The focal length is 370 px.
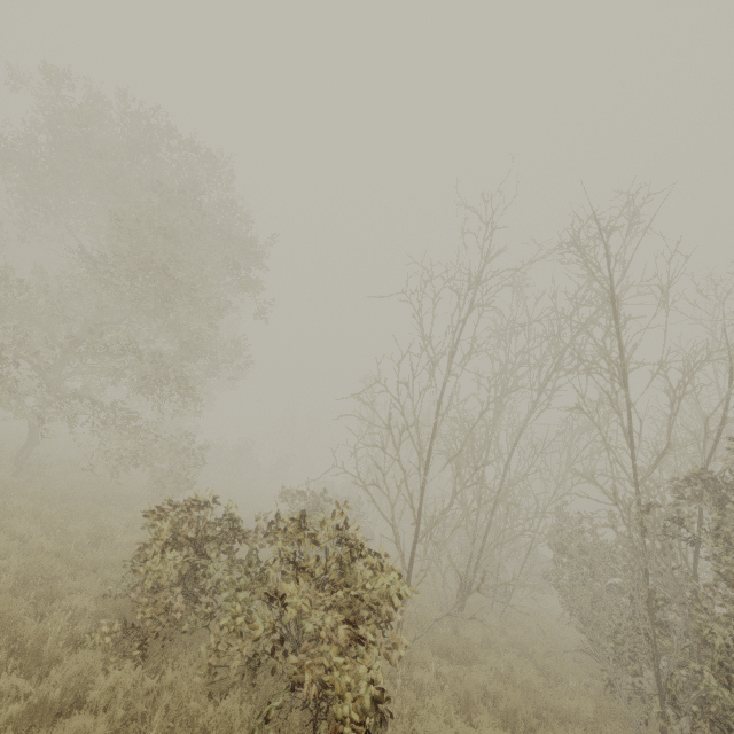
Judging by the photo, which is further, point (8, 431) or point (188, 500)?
point (8, 431)

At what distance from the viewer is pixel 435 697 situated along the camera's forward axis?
237 inches

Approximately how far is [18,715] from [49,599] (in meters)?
2.49

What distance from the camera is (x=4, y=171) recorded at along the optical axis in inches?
508

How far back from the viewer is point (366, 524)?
65.8ft

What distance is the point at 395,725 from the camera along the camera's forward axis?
5.12m

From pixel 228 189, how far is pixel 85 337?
859 centimetres

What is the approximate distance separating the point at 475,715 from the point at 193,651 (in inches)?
186

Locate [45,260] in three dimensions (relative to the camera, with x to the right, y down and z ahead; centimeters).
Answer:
(-2067, -682, 2358)

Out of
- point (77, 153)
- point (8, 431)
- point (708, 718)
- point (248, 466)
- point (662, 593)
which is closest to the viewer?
point (708, 718)

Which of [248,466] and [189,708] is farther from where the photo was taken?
[248,466]

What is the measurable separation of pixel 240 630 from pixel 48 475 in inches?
520

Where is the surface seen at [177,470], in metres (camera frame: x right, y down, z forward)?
(-7.59, 4.15, 14.68)

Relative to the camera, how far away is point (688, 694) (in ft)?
22.2

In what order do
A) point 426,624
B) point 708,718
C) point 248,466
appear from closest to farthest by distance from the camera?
point 708,718, point 426,624, point 248,466

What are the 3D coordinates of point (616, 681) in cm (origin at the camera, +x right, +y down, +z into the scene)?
(464, 586, 683)

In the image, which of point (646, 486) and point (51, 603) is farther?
point (646, 486)

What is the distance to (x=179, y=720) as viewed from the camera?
4.05 m

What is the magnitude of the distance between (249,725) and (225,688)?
0.71 m

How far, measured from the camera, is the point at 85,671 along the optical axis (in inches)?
165

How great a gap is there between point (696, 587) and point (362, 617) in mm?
6618

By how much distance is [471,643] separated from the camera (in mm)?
8422
